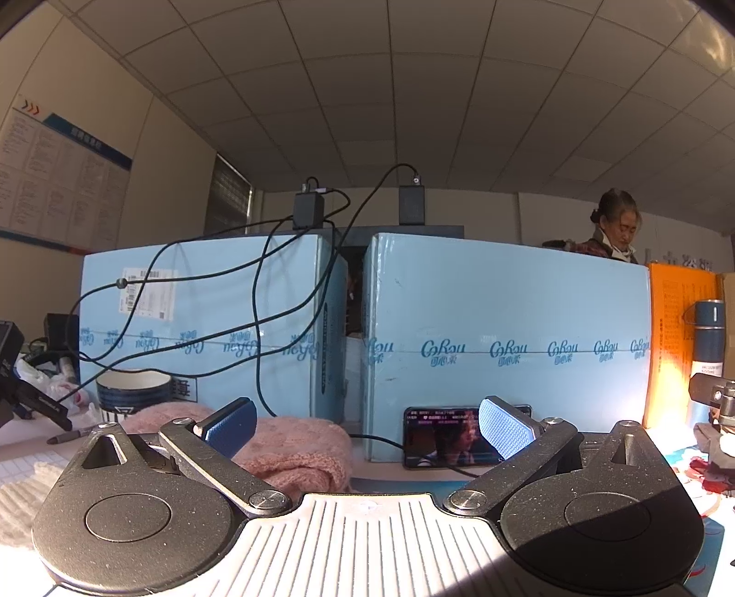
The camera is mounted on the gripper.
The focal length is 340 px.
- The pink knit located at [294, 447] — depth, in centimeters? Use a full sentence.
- Relative to the camera, the pink knit located at [294, 447] sits at a depth of 21.7 cm.
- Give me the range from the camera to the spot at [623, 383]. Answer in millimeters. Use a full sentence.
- Relative to the camera, the spot at [623, 383] sits at a depth of 418 mm.
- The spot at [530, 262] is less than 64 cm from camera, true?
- Yes
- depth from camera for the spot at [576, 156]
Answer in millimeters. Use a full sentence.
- From the lens, the spot at [576, 156] is about 2762 mm away.
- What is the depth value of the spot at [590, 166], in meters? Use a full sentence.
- The camera sees the spot at [590, 166] at a depth of 2.884 m.
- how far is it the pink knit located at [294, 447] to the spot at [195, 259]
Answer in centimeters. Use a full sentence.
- As the crow flies, the pink knit located at [294, 447] to the spot at [195, 259] is 32.6 cm.
